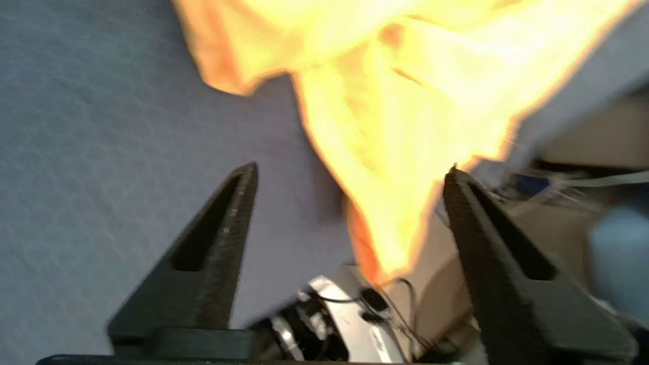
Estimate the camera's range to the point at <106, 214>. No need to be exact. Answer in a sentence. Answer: The scene depth at the point at <106, 214> is 5 inches.
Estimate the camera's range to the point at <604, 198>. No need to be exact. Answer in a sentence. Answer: The scene depth at the point at <604, 198> is 42 inches.
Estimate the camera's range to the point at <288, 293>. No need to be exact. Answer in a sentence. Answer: The scene depth at the point at <288, 293> is 9 inches.
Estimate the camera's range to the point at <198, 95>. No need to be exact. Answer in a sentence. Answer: The scene depth at the point at <198, 95> is 6 inches.
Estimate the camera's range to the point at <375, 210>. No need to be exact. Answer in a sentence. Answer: The scene depth at the point at <375, 210> is 7 inches.
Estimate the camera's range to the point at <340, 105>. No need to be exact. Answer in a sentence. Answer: The scene depth at the point at <340, 105> is 7 inches.
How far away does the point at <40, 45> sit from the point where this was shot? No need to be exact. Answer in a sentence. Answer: The scene depth at the point at <40, 45> is 5 inches.
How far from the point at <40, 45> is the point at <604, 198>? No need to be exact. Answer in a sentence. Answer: The 3D distance between the point at <604, 198> and the point at <40, 45> comes to 55 inches.
